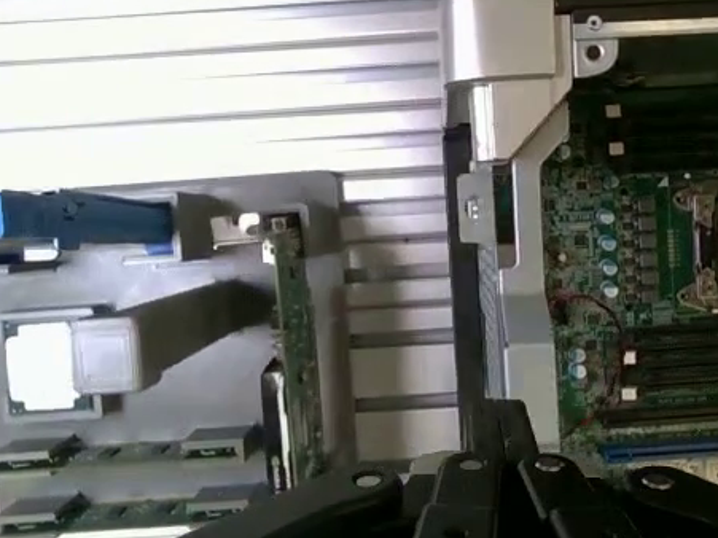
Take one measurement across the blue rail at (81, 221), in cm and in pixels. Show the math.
Real size ≈ 2.3 cm
Edge pixels: (81, 191), (81, 245)
Size in the image = 245 − 191 = 54 px
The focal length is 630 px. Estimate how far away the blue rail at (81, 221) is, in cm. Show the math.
Depth = focal length × real size / size in the image = 630 × 2.3 / 54 = 26.8 cm
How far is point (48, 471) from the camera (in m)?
0.35
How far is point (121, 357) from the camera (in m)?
0.23
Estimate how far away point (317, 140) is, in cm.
37.5
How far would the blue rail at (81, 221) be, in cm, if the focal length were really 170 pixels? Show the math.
Depth = focal length × real size / size in the image = 170 × 2.3 / 54 = 7.2 cm
